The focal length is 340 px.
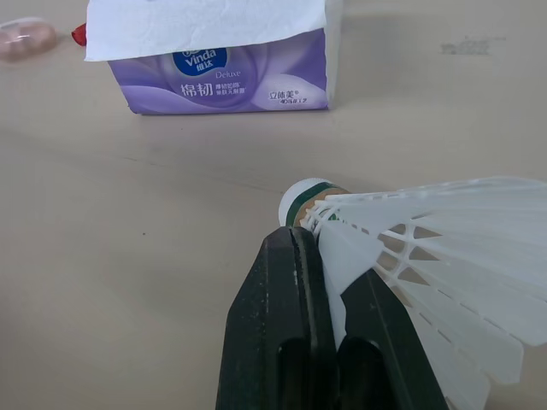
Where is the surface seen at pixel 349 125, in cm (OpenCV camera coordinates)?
(3.9, -4.3, 17.7)

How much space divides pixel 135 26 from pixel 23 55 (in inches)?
8.54

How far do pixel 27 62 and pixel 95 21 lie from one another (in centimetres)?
19.4

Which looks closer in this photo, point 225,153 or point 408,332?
point 408,332

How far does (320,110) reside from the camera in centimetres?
19.0

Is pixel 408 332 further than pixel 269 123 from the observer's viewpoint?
No

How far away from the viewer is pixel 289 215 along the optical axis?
0.360 feet

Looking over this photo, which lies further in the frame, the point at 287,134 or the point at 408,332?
the point at 287,134

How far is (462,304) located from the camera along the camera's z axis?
0.301ft

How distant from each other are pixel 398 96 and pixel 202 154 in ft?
0.37

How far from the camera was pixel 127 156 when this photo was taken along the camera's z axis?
185 millimetres

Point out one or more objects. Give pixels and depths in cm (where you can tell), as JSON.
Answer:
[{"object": "shuttlecock", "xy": [428, 231]}, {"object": "tissue pack", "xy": [221, 72], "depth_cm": 18.1}]

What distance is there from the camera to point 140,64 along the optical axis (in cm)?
17.8

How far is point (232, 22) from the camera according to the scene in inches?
6.48

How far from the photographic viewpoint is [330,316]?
0.06 m

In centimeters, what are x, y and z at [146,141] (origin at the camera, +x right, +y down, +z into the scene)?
(-7.4, -3.8, 19.3)

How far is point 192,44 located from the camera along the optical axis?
0.17 metres

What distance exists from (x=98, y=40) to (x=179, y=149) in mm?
65
